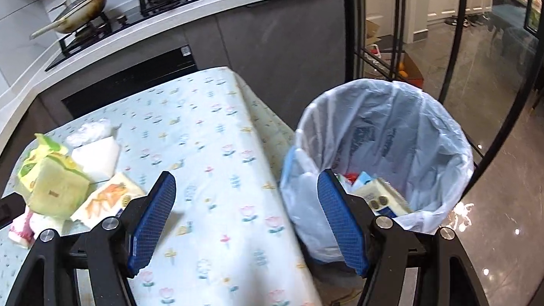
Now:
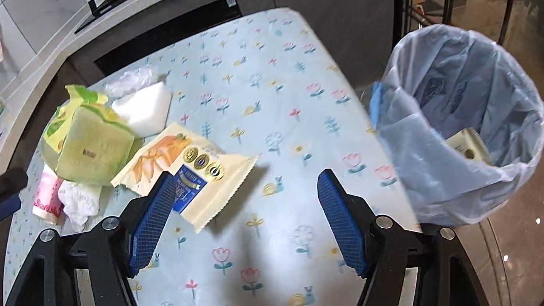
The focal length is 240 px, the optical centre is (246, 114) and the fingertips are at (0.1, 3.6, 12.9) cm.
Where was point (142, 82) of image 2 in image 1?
[96, 135]
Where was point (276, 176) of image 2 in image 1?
[188, 220]
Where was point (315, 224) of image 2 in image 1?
[213, 258]
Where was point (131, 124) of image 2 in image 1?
[86, 172]
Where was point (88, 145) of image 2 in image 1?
[53, 187]
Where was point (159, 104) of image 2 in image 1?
[109, 156]
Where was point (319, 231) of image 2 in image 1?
[216, 264]
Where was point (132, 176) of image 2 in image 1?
[85, 214]
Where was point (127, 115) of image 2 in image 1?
[83, 165]
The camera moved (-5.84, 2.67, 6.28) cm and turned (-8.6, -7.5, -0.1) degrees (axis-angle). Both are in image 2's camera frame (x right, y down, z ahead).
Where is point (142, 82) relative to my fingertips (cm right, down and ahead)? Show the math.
Same point in image 1: (96, 135)
Lens distortion: too large to triangulate
Depth by eye ≈ 33.2 cm
Right of the camera ≈ -15.6 cm
Down from the camera ≈ -4.7 cm
Offset = (right, down, depth) - fingertips = (-15.6, -4.7, 33.2) - (0.1, 3.6, 12.9) = (-15.7, -8.3, 20.3) cm
Is that point where the fingertips would close? no
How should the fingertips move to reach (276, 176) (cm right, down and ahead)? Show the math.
Same point in image 1: (188, 220)
Lens distortion: too large to triangulate
Depth by eye ≈ 20.7 cm
Right of the camera ≈ 2.6 cm
Down from the camera ≈ 5.5 cm
Offset = (right, down, depth) - fingertips = (2.6, 5.5, 20.7) - (0.1, 3.6, 12.9) = (2.5, 1.9, 7.8) cm
Is that point where the fingertips would close? no
